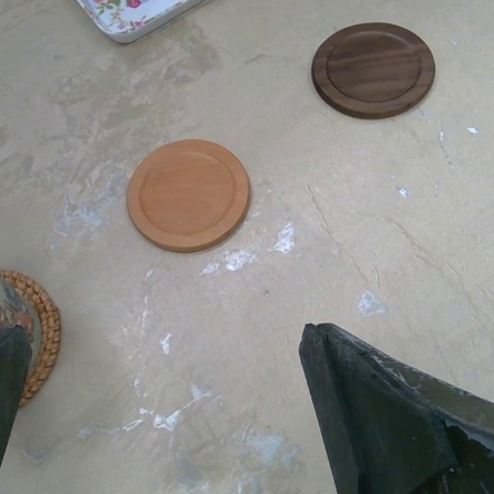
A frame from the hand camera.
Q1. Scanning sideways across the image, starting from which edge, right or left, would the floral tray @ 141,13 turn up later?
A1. right

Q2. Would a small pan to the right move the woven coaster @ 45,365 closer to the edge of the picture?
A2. yes

